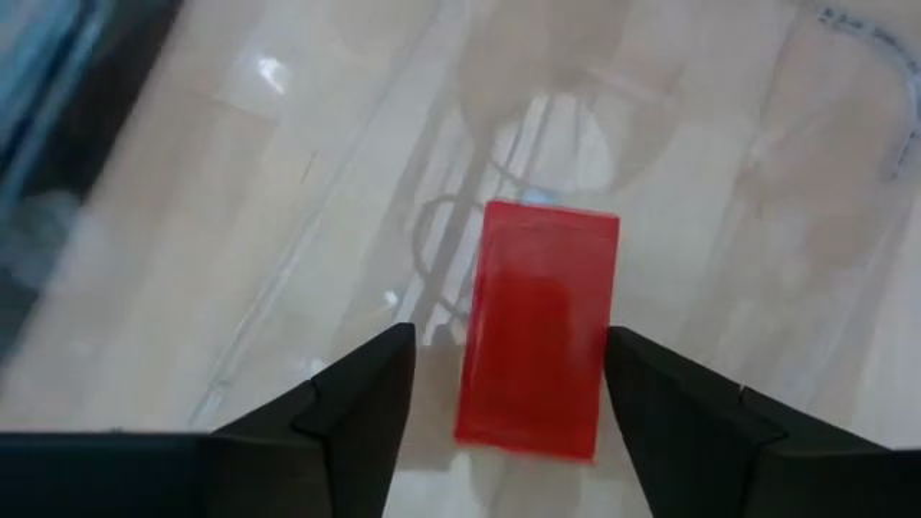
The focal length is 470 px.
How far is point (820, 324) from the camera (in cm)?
12.8
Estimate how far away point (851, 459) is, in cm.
4.5
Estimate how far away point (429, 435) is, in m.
0.134
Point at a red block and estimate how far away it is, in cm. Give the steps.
Location: (537, 330)
Endpoints: (523, 453), (556, 207)
Size in pixels = √((556 - 523)² + (453 - 207)²) = 248 px
Actual size ≈ 6.0 cm
Depth = focal length · actual size / size in pixels = 470 · 6.0 / 248 = 11.4 cm
